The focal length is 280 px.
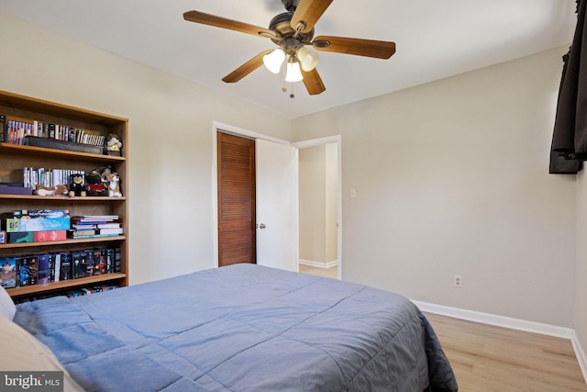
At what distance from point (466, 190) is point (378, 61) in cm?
156

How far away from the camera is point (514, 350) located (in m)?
2.24

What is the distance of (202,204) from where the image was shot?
10.4 feet

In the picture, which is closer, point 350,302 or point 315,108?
point 350,302

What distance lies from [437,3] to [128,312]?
101 inches

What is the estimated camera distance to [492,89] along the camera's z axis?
2.75 meters

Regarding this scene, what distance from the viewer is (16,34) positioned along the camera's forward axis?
2029mm

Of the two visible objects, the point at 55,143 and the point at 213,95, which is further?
the point at 213,95

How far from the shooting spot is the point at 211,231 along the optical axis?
3244 millimetres

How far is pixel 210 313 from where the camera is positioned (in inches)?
51.8

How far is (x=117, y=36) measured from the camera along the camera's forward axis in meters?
2.25

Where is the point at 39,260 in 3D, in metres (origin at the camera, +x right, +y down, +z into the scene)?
(-1.77, 0.45, 1.96)

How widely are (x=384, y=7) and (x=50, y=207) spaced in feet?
9.29

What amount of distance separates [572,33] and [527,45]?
27cm

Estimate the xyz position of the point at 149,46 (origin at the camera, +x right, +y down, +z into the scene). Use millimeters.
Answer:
(-1227, -1270, 2395)

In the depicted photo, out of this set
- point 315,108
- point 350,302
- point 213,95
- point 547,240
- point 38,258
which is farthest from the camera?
point 315,108

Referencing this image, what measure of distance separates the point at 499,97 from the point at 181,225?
342cm

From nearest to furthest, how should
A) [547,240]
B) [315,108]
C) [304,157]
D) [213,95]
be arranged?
[547,240]
[213,95]
[315,108]
[304,157]

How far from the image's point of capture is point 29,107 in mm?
2025

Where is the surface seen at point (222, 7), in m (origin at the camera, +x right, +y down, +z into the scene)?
(-0.49, -1.28, 1.93)

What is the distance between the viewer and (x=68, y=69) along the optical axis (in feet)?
7.40

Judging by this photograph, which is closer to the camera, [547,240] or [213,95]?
[547,240]

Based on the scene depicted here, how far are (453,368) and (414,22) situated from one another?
2.51 m
